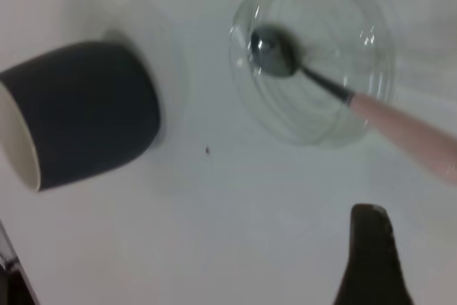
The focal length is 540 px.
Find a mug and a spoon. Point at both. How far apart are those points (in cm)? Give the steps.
Mug: at (80, 113), depth ≈ 34.5 cm
Spoon: at (440, 152), depth ≈ 17.5 cm
Offset in the image plane ≈ 17.8 cm
Depth offset = 34.5 - 17.5 = 17.0 cm
Total distance = sqrt(offset in the image plane^2 + depth offset^2) = sqrt(17.8^2 + 17.0^2) = 24.6 cm
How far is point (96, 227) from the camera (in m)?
0.565
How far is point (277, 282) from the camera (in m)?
0.351
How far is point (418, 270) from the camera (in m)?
0.260
